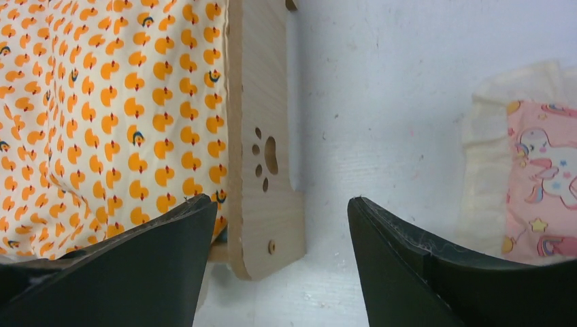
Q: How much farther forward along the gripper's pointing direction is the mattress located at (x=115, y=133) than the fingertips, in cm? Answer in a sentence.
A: The forward offset of the mattress located at (x=115, y=133) from the gripper's fingertips along the approach axis is 8.8 cm.
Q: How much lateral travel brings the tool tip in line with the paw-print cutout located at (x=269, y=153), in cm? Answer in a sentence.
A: To line the gripper up with the paw-print cutout located at (x=269, y=153), it needs to move 1.2 cm to the left.
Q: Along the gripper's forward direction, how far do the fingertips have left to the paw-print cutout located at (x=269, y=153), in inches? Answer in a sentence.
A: Looking down the gripper's axis, the fingertips are behind the paw-print cutout located at (x=269, y=153) by 3.9 in.
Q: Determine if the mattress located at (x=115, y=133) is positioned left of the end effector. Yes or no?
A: yes
